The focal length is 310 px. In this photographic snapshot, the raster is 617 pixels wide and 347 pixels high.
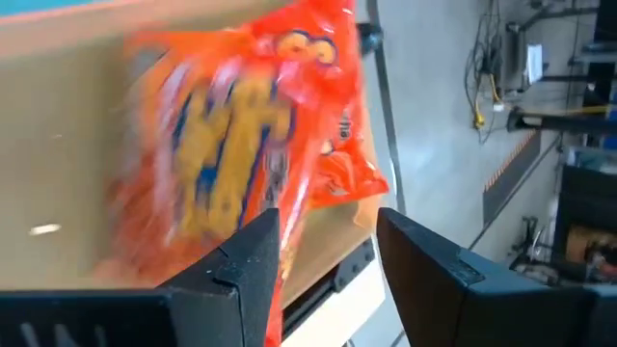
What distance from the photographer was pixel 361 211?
0.843 ft

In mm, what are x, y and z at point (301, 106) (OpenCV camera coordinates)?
(-4, -39, 182)

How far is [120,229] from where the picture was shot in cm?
18.0

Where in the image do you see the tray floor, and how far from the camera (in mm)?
(58, 165), 157 mm

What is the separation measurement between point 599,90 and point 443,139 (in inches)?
88.72

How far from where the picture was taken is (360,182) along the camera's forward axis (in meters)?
0.226

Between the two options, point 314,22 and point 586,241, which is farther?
point 586,241

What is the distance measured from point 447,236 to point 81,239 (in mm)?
2553

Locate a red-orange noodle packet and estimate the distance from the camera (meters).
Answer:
(241,115), 0.174 meters

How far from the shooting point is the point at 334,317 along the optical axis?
0.315 meters

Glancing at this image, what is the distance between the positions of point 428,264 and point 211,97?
5.46 inches

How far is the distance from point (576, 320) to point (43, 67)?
206mm

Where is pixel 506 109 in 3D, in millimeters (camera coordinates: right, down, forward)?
(1675, -541, 2625)

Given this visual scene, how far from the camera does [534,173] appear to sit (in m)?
3.436

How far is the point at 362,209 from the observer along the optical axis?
257 mm

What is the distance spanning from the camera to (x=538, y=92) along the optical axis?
9.539 feet

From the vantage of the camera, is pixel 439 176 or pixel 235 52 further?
pixel 439 176

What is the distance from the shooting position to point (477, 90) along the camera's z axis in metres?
2.247

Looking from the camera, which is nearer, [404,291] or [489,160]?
[404,291]
